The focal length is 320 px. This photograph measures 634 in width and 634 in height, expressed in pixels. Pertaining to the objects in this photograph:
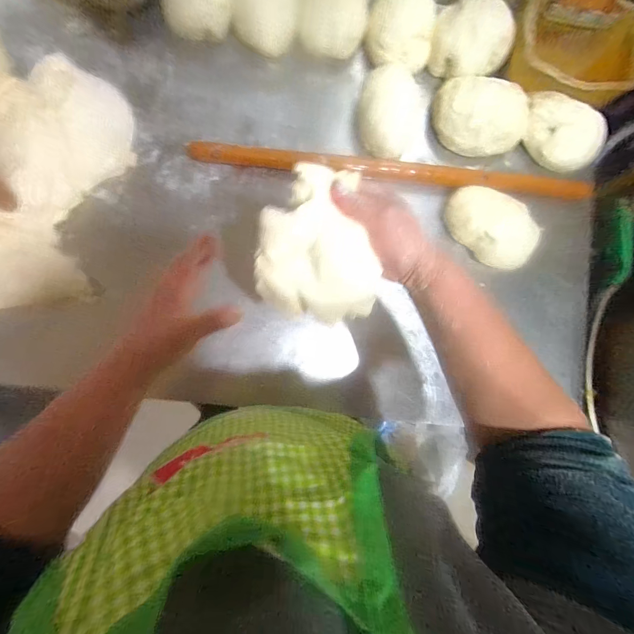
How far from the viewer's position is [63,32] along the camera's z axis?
1.601 feet

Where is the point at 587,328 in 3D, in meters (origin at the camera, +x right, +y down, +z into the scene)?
(0.517, 0.023, 0.605)

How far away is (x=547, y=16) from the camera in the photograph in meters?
0.52

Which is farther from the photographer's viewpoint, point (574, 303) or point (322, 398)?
point (574, 303)

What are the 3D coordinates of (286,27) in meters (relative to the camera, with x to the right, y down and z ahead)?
(-0.049, -0.473, 0.519)

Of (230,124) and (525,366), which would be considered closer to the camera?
(525,366)

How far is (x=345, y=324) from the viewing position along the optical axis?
533 mm

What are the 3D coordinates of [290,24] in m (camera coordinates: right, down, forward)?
(-0.044, -0.477, 0.518)

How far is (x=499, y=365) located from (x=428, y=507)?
143 mm

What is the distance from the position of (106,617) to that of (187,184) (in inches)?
21.17

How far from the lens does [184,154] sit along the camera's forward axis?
51.8 cm

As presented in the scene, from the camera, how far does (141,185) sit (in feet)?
1.71

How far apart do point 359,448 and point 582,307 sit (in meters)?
0.58

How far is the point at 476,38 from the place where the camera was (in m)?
0.50

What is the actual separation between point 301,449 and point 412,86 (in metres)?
0.60

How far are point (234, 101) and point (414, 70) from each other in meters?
0.31

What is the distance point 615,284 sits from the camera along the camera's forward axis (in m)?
0.60

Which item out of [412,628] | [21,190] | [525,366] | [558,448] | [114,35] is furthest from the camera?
[114,35]

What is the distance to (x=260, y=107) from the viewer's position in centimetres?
54.4

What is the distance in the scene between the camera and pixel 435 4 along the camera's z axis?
524 millimetres

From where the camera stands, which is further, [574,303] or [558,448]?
[574,303]

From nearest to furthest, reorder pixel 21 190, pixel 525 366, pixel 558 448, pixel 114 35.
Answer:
pixel 558 448 < pixel 525 366 < pixel 21 190 < pixel 114 35

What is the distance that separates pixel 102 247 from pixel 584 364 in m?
0.89
